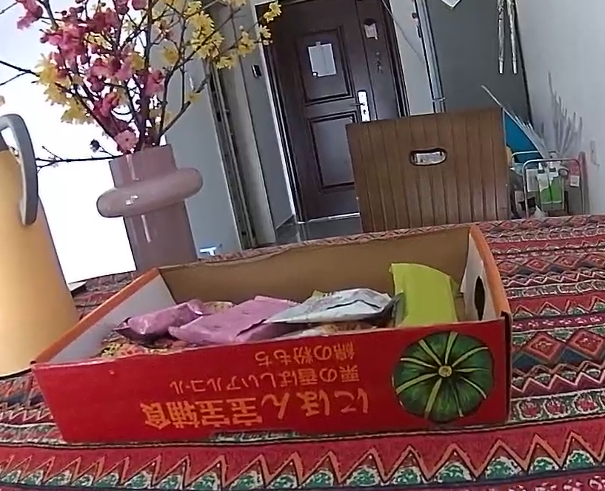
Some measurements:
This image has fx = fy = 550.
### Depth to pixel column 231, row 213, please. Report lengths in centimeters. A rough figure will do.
379 cm

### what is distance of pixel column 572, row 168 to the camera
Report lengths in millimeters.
2023 mm

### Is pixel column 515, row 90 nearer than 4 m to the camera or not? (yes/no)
Yes

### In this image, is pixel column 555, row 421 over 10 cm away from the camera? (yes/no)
Yes

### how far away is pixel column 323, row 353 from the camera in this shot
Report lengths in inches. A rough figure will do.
12 in

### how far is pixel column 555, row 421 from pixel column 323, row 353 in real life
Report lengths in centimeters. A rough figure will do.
15 cm

